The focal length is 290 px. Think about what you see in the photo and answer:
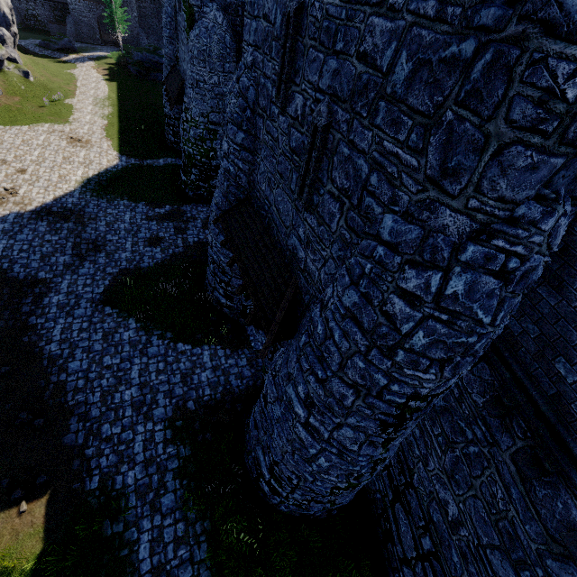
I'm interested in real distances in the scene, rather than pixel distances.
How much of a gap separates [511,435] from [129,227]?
19.6m

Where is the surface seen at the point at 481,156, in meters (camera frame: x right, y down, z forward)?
(2.05, -1.40, 3.05)

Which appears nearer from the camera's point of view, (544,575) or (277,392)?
(544,575)

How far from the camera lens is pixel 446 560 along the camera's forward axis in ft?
21.8

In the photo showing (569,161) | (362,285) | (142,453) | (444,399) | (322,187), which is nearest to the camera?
(569,161)

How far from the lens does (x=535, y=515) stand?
190 inches

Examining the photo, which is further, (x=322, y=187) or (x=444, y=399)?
(x=444, y=399)

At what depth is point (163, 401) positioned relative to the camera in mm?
10883

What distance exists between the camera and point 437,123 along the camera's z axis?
3.45m

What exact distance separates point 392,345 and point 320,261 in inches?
106

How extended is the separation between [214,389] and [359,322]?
28.6 ft

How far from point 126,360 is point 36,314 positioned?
468cm

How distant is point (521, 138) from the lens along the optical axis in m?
2.77

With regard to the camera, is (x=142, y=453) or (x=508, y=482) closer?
(x=508, y=482)

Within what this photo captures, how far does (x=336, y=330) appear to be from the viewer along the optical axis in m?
5.35

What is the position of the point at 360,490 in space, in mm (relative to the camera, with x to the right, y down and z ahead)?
(2554, 7213, 10281)

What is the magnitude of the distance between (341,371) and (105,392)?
31.6ft

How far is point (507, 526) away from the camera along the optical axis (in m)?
5.30

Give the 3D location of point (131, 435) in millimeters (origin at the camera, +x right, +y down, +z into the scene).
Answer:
(-5398, 5057, 9898)

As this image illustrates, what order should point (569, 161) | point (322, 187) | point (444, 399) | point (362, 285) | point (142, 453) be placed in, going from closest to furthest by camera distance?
point (569, 161) < point (362, 285) < point (322, 187) < point (444, 399) < point (142, 453)

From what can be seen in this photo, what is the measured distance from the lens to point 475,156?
3.11 meters

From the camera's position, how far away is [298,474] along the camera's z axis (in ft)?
24.8

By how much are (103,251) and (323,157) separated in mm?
14786
